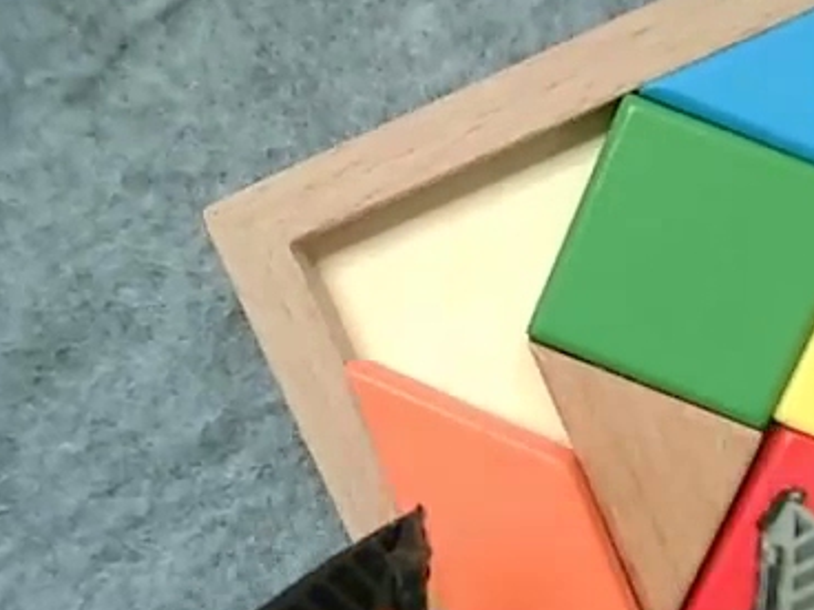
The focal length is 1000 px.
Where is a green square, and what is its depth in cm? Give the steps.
Position in the image: (702, 253)
Edge pixels: (650, 385), (751, 140)
Span in the image = sqrt((751 - 650)^2 + (385 - 140)^2) = 265 px
True span ≈ 3.5 cm
Distance = focal length * true span / span in the image = 1000 * 3.5 / 265 = 13.2 cm
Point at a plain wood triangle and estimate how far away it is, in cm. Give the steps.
Position in the image: (664, 460)
Edge pixels: (593, 495), (748, 429)
Span in the image = sqrt((748 - 593)^2 + (495 - 429)^2) = 168 px
True span ≈ 2.3 cm
Distance = focal length * true span / span in the image = 1000 * 2.3 / 168 = 13.7 cm
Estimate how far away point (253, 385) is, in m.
0.152
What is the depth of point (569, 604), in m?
0.143
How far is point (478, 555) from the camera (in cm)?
14.5
